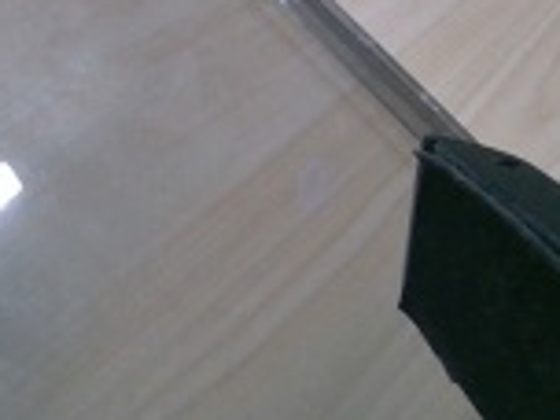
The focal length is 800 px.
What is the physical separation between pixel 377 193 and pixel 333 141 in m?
0.015

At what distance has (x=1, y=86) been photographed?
6.23 inches

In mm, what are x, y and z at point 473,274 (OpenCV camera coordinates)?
(18, 6, 83)

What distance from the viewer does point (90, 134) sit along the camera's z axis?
0.538ft

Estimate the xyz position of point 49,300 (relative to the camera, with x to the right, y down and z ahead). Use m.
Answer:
(-0.043, 0.017, 0.146)

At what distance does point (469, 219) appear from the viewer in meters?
0.082

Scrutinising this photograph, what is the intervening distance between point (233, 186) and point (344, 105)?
39 millimetres

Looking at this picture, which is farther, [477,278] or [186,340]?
[186,340]

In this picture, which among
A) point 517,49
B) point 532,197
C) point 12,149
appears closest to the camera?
point 532,197

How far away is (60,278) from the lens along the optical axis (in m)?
0.149

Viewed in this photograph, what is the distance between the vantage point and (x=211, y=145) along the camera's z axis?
17.7 centimetres

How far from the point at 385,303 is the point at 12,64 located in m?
0.094

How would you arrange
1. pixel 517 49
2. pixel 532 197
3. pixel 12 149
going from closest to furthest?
1. pixel 532 197
2. pixel 12 149
3. pixel 517 49

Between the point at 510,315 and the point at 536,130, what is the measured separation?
158 millimetres

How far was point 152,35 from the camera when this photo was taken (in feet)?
0.594

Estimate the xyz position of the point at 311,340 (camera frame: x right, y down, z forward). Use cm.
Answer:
(0.5, 2.6, 16.9)

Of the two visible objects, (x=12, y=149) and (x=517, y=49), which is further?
(x=517, y=49)

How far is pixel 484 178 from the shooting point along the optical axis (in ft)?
0.268

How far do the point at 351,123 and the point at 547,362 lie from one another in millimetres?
127

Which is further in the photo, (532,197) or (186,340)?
(186,340)

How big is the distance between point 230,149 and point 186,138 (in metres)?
0.010

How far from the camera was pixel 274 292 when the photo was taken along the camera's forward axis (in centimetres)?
17.0

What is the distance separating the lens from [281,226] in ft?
0.581
